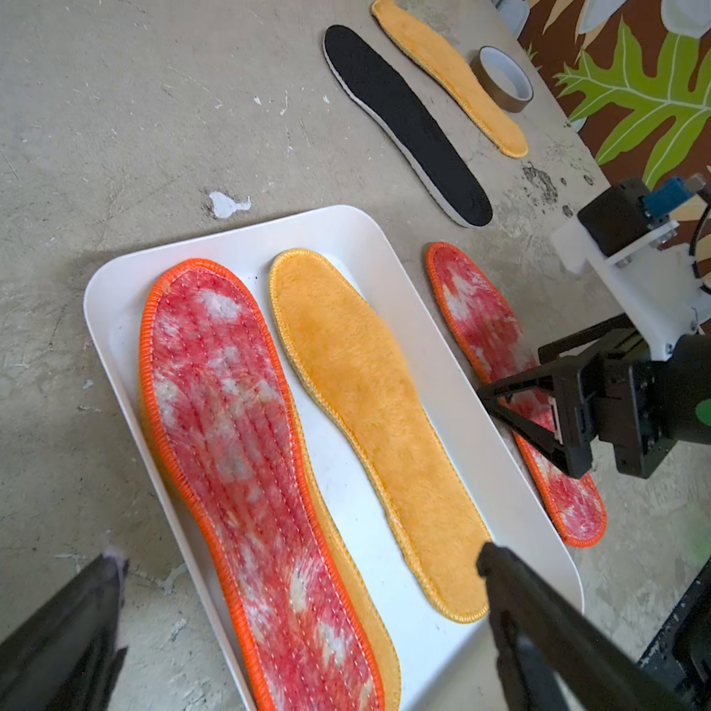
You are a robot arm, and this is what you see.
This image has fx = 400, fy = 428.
How close are the fingertips to the boxed red-white insole at (x=239, y=442), distance-wise?
[A] 112mm [B] 187mm [C] 311mm
-> A
From the jaws, how far left or right is the boxed orange insole at (x=374, y=418)?
[A] right: 39mm [B] left: 39mm
-> A
distance camera the boxed orange insole at (x=374, y=418)
[A] 150mm [B] 401mm [C] 245mm
-> C
